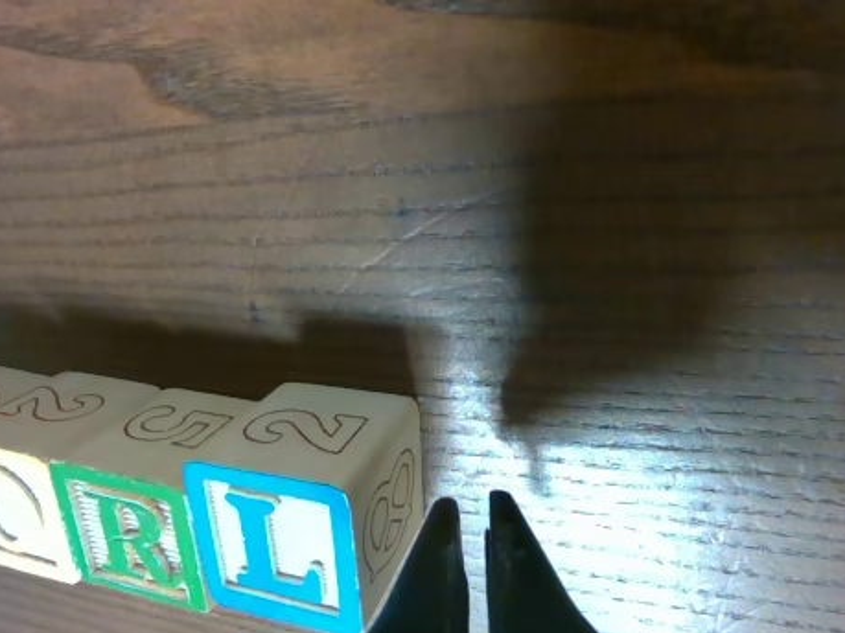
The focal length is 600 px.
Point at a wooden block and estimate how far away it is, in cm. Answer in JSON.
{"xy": [304, 475], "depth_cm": 9.1}
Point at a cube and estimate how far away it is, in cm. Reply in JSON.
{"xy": [120, 475], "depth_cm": 10.0}
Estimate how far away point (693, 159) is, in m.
0.09
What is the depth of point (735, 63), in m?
0.08
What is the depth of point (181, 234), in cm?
11.7
